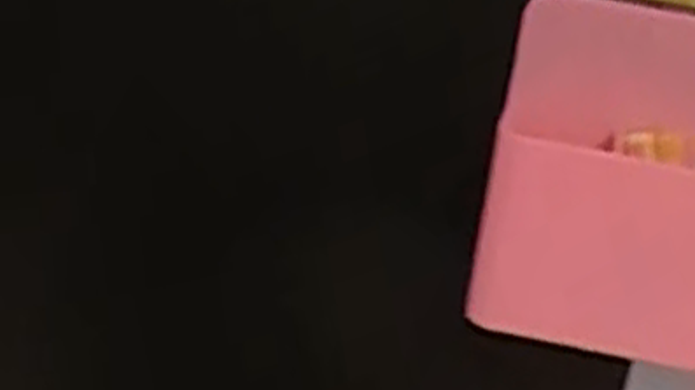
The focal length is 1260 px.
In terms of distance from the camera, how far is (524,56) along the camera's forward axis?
44.3cm

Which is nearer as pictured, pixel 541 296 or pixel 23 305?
pixel 541 296

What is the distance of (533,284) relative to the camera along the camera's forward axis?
0.43 meters

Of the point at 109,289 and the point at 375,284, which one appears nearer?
the point at 109,289

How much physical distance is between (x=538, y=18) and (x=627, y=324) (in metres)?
0.11

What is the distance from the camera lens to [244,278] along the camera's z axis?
0.50 meters

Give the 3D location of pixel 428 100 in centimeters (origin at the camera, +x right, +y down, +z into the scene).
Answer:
(3.0, -3.5, 46.4)

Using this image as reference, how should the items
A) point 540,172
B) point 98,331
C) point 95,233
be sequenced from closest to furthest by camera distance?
1. point 540,172
2. point 95,233
3. point 98,331

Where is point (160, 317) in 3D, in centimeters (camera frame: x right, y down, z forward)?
(-7.6, 5.0, 51.6)

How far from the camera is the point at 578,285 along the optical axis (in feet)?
1.40

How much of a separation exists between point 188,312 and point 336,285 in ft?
0.21

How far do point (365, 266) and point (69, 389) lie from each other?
14.1 centimetres

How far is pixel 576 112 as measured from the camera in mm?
450

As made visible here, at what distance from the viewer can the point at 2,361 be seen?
52.9 cm

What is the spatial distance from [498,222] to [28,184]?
6.03 inches

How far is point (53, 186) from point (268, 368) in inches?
7.76

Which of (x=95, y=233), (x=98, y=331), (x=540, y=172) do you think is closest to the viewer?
(x=540, y=172)

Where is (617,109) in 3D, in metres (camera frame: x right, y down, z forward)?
(0.097, -0.031, 0.448)

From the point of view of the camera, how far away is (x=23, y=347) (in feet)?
1.70

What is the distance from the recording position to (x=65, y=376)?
1.789ft

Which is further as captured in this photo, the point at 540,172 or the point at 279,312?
the point at 279,312

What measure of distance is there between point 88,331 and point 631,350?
213 millimetres

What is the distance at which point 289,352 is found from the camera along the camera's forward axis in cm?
56.5
